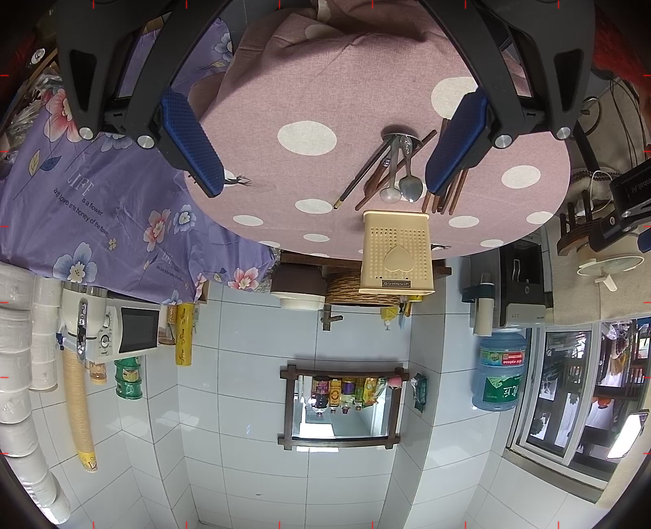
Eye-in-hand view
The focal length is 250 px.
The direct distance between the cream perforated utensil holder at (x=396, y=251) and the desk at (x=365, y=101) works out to 0.299 meters.
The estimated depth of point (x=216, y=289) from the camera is 1.464 meters.
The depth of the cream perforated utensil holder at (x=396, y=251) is 0.459 meters.
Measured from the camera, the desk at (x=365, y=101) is 0.211 meters away.
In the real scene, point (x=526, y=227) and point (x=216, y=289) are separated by 1.564 meters, point to point.
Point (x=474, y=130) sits 0.063 meters from the camera.
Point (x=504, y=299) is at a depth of 0.882 meters.
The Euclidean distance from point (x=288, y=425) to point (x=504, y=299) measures 1.373 meters.
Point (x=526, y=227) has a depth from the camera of 0.450 meters.
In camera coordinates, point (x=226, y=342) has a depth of 1.408 meters.
